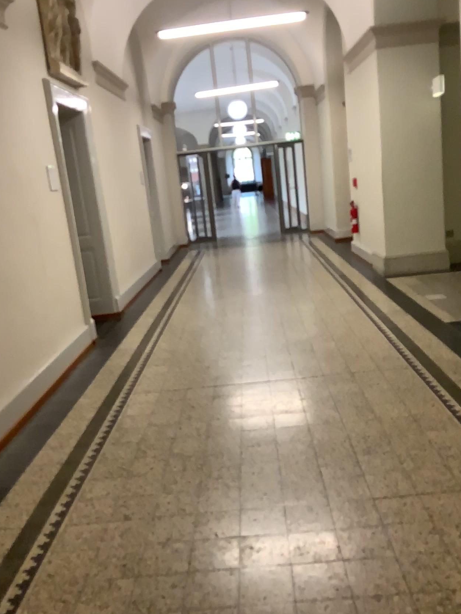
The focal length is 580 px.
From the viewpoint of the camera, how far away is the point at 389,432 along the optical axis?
127 inches

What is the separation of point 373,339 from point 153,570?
3.07 meters

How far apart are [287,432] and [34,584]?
1.57 metres

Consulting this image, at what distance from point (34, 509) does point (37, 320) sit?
1934mm

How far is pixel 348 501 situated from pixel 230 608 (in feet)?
2.60

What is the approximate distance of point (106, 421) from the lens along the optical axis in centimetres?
378

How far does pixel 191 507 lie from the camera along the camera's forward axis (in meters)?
2.71

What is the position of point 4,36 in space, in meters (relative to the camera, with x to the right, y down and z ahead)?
(-1.66, -1.99, 4.21)

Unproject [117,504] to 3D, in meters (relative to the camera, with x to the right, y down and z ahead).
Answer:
(-0.54, 0.94, 2.80)

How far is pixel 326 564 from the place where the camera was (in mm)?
2224

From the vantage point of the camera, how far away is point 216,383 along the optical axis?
168 inches

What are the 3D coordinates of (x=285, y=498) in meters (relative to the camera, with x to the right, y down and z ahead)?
(0.25, 0.89, 2.69)

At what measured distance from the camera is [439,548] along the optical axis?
2.25m

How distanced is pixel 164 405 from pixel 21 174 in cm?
210

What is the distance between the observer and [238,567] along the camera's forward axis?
7.43 feet

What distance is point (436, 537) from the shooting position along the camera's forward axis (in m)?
2.31

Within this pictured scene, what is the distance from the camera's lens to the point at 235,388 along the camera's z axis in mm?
4117
